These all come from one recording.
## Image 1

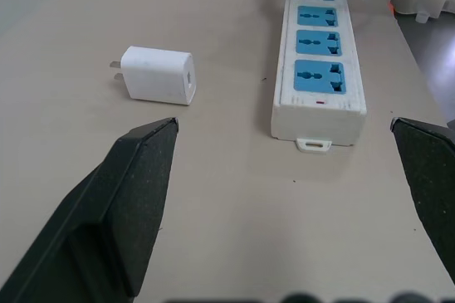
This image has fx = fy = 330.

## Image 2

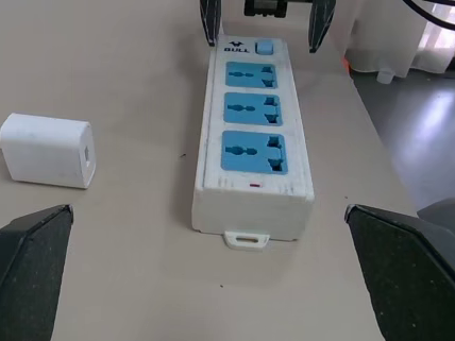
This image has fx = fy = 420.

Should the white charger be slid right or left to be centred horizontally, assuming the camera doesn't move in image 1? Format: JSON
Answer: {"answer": "right"}
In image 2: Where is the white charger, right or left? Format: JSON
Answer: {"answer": "left"}
